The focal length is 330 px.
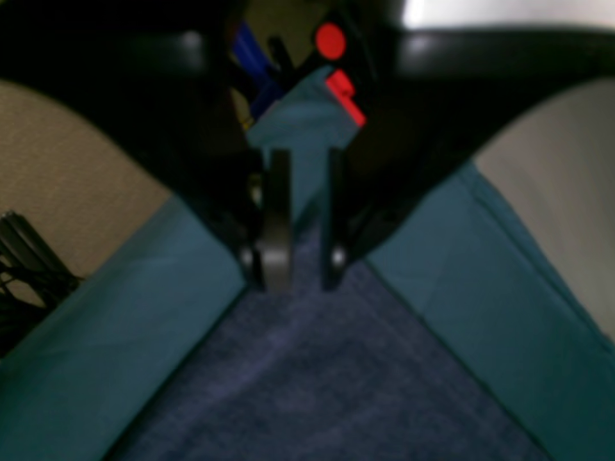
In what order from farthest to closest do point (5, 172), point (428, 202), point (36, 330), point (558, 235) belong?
point (5, 172) → point (558, 235) → point (428, 202) → point (36, 330)

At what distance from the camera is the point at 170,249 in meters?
0.185

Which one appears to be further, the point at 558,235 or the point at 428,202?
the point at 558,235

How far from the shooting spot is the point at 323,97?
250mm

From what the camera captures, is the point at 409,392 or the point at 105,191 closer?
the point at 409,392

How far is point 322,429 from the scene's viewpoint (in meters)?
0.215

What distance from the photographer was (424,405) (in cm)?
26.0

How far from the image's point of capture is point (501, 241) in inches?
13.66

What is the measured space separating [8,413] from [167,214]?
0.354ft

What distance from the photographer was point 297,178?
0.234 meters

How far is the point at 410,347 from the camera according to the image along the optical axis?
264 millimetres

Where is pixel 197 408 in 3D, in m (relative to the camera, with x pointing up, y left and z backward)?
(-0.094, 0.058, -0.181)

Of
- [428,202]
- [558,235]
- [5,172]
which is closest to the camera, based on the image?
[428,202]

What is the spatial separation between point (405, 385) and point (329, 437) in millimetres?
72

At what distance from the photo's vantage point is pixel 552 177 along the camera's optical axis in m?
0.425

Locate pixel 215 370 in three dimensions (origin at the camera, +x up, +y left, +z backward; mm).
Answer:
(-79, 51, -188)

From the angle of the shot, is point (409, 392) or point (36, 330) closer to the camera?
point (36, 330)

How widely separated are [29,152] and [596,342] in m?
1.059

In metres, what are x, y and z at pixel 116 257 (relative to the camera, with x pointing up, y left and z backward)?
(-0.014, 0.100, -0.176)

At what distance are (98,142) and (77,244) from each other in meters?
0.254

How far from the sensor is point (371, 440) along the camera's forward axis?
0.761 ft

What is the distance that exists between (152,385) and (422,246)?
0.225m

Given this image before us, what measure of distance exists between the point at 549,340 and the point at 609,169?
33.1 centimetres
